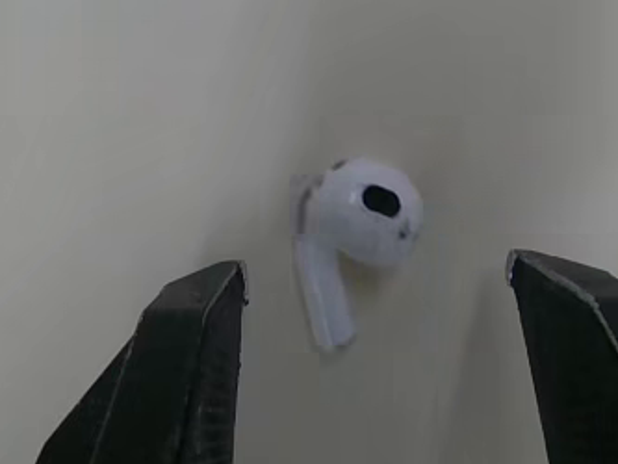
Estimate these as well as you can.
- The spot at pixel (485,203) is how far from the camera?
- 107mm.
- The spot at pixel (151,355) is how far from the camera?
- 73mm.
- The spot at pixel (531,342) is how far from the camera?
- 101mm.
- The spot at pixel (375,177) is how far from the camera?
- 104mm.
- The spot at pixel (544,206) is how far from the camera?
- 108mm.
